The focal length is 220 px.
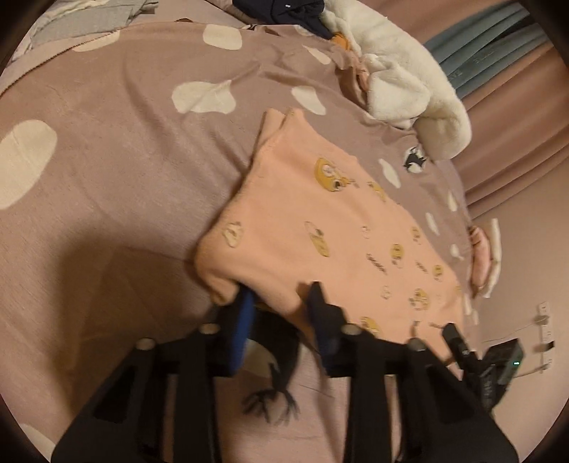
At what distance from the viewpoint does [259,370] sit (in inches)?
3.93

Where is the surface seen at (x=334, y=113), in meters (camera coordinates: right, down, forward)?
(0.080, -0.196, 0.318)

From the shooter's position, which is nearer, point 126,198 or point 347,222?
point 126,198

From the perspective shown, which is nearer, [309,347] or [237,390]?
[237,390]

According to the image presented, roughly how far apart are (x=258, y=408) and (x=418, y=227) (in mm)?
300

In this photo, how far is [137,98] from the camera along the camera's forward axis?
11.2 cm

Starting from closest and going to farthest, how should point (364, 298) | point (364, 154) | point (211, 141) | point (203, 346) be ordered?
1. point (203, 346)
2. point (211, 141)
3. point (364, 298)
4. point (364, 154)

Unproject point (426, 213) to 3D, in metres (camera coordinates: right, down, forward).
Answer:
(0.333, -0.045, 0.436)

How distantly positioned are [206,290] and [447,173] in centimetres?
105.0

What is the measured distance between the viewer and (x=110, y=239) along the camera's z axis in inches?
3.18

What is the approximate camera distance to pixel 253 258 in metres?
0.107

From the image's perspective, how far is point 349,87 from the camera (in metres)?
0.373

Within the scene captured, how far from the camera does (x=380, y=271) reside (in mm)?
184

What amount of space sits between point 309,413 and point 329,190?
0.163m

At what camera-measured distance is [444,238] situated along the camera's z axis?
0.464 meters

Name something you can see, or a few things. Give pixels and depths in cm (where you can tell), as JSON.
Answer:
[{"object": "pink shirt", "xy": [319, 227], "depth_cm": 15.3}, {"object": "spotty blanket", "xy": [107, 142]}]

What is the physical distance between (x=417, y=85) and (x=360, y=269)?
46.4cm

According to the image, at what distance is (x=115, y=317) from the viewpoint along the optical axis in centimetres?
7.0
